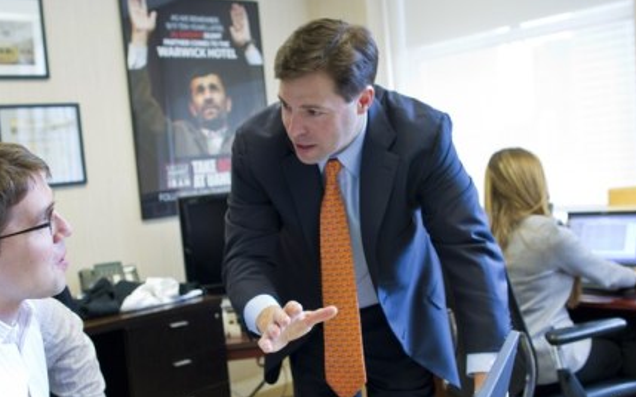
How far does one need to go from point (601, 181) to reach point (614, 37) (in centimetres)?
69

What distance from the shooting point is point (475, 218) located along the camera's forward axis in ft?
5.70

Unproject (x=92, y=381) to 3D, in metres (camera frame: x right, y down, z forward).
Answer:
(-0.48, 0.39, 1.62)

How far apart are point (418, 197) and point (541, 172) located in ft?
3.70

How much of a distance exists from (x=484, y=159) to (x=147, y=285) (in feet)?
6.68

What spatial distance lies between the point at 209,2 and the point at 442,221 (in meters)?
3.12

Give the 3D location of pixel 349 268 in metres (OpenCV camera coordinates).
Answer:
(0.07, 0.16, 1.76)

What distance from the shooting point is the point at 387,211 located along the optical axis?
176 centimetres

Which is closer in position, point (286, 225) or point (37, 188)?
point (37, 188)

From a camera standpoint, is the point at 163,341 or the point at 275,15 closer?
the point at 163,341

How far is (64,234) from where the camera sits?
4.28 ft

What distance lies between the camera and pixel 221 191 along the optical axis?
426 centimetres

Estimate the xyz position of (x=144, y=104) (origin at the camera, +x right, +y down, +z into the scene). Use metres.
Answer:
(-0.94, -0.51, 4.20)

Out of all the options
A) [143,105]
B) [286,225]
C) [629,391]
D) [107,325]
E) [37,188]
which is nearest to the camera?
[37,188]

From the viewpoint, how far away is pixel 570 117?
4.00m

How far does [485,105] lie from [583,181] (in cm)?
71

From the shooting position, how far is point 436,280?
6.14ft

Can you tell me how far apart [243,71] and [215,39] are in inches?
10.5

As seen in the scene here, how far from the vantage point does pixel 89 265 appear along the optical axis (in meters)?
3.93

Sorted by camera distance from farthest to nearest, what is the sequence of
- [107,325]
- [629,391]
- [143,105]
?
1. [143,105]
2. [107,325]
3. [629,391]

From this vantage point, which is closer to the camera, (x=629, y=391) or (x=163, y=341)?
(x=629, y=391)

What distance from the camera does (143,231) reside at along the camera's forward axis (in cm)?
417

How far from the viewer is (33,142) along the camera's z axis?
12.3ft
